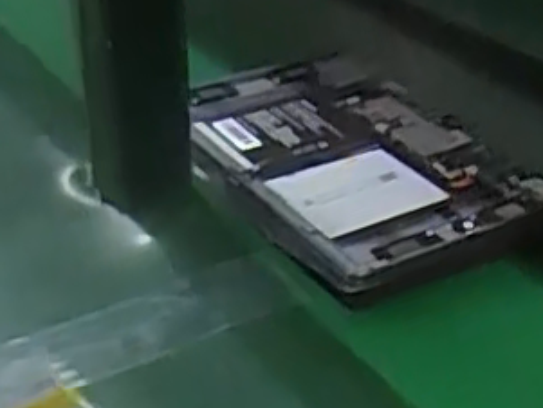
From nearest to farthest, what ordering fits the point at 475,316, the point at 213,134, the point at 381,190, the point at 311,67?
the point at 475,316, the point at 381,190, the point at 213,134, the point at 311,67

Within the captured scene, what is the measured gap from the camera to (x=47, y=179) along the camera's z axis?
0.68m

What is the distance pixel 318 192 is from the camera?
596 mm

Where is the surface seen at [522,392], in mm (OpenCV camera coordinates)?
(120, 91, 494)

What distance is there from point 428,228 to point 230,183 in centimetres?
12.6

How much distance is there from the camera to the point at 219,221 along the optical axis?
585 millimetres

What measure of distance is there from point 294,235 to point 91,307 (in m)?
0.11

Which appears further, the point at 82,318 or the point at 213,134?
the point at 213,134

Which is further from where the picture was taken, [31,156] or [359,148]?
[31,156]

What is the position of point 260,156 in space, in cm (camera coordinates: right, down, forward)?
(-0.6, -3.0, 65.0)

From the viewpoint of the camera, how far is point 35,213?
642 millimetres

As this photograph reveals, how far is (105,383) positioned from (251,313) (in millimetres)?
78

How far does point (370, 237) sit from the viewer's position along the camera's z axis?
560 millimetres

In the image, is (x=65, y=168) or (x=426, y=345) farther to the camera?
(x=65, y=168)

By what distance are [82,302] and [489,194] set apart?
9.08 inches

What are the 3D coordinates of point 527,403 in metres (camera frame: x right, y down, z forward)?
(0.121, 0.095, 0.489)

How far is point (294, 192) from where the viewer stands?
597mm

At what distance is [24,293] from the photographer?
560 mm

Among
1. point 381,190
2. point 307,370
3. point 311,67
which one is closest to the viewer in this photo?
point 307,370

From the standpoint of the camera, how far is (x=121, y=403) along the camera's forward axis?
19.02 inches

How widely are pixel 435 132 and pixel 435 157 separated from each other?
0.04 m

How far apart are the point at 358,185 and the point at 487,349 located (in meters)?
0.13

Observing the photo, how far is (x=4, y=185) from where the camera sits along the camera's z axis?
27.07 inches
